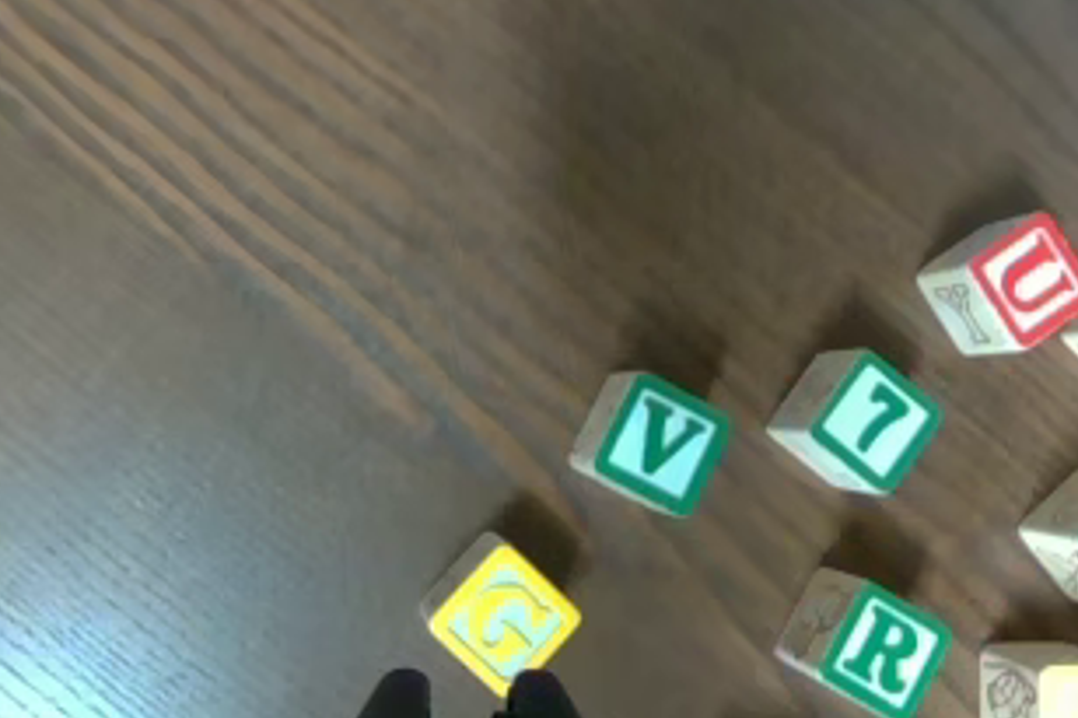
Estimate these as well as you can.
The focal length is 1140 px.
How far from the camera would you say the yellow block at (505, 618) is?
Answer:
0.296 m.
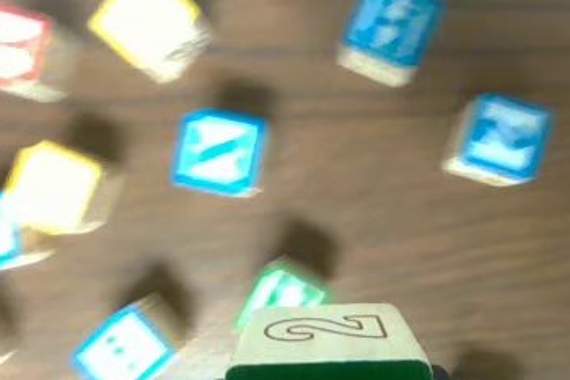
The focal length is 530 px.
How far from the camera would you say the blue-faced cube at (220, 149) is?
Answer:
0.217 m.
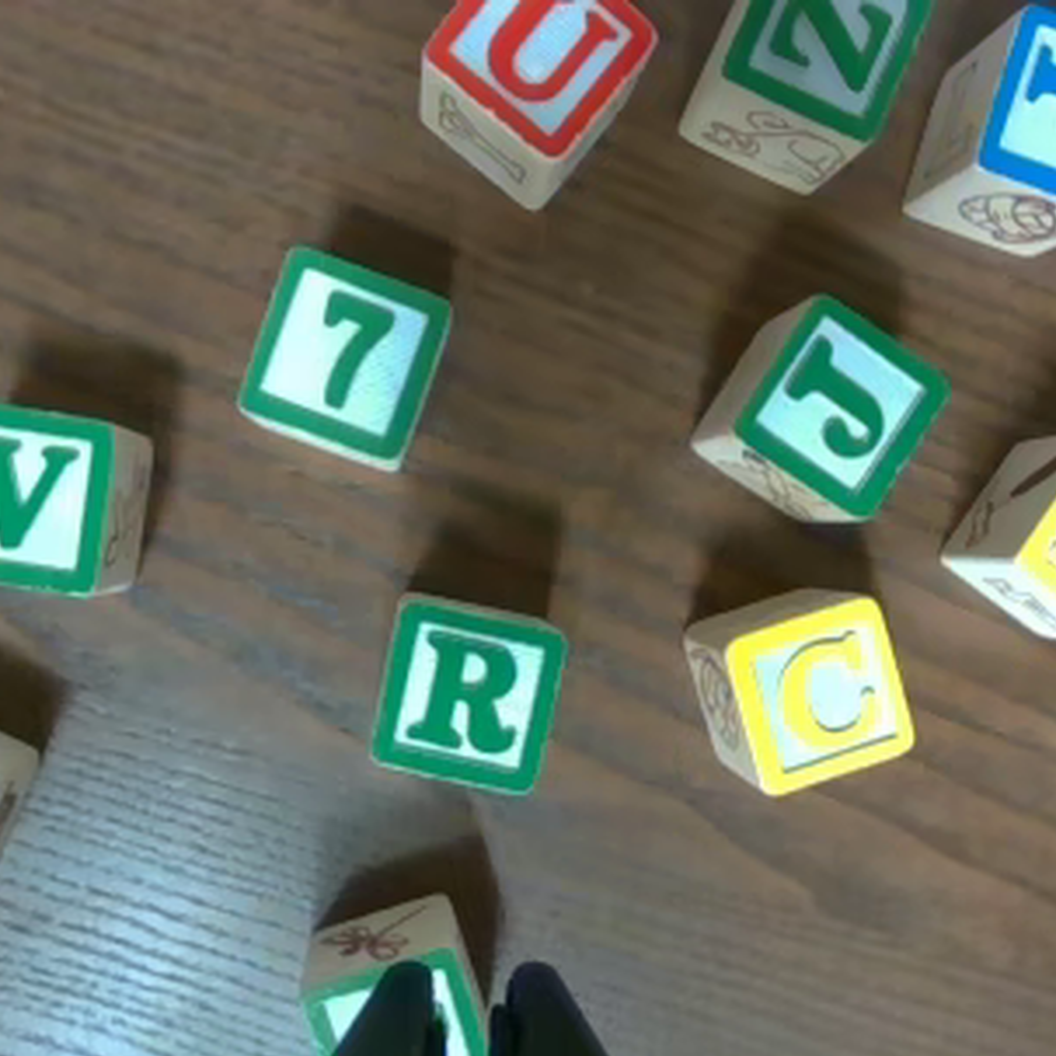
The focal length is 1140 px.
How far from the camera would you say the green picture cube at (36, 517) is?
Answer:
0.192 m.
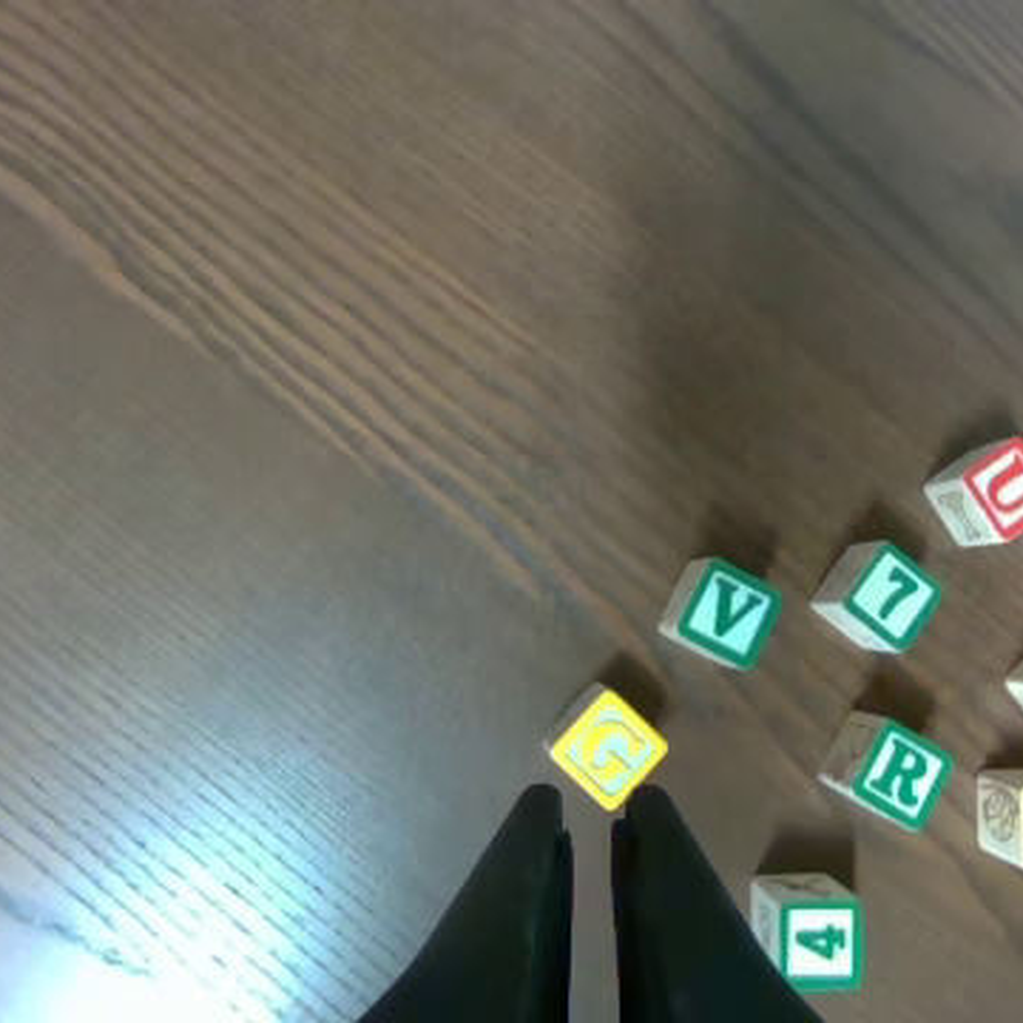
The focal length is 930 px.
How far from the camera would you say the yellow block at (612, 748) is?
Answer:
0.311 m.
